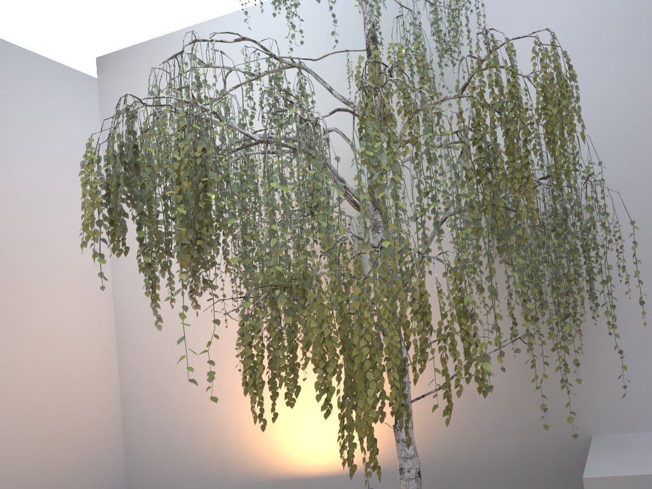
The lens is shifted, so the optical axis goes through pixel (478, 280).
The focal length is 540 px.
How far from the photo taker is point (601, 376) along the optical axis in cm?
288

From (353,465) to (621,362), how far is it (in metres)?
1.66

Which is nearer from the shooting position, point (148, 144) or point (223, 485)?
point (148, 144)

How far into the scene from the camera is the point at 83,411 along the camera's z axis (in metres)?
3.49

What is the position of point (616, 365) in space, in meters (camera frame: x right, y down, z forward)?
(0.75, 0.45, 2.86)

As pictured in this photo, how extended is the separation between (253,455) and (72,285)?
1.66m

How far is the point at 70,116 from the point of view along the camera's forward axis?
3671 millimetres

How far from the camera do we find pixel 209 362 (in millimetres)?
2042

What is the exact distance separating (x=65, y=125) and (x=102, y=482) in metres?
2.42

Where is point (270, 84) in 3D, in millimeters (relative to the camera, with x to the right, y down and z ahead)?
(-1048, -982, 2678)

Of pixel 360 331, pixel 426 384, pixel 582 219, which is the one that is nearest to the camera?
pixel 360 331

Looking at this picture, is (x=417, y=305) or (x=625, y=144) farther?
(x=625, y=144)

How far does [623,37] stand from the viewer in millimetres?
2906

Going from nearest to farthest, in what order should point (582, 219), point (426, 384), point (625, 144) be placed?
point (582, 219) → point (625, 144) → point (426, 384)

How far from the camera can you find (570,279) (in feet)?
7.80

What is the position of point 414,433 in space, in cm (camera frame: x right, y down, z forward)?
(-35, 90, 316)

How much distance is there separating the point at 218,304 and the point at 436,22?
88.3 inches

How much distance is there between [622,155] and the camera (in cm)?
289

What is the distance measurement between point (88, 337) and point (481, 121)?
3258mm

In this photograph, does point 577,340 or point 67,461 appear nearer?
point 577,340

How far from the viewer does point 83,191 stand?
68.1 inches

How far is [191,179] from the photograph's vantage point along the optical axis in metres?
1.75

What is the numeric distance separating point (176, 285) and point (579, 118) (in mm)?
3055
